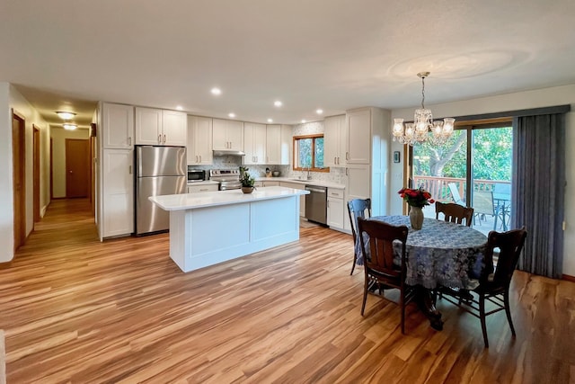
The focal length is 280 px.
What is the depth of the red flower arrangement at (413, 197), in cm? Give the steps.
Edge pixels: (400, 197), (432, 198)
True size ≈ 30.5 cm
Apparent size = sqrt((432 - 400)^2 + (198 - 197)^2) = 32 px
Depth = focal length * true size / apparent size = 280 * 30.5 / 32 = 266.9 cm
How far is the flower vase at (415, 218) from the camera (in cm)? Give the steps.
Edge pixels: (415, 206), (417, 230)
True size ≈ 23.2 cm
Apparent size = sqrt((417 - 415)^2 + (230 - 206)^2) = 24 px
Depth = focal length * true size / apparent size = 280 * 23.2 / 24 = 270.7 cm
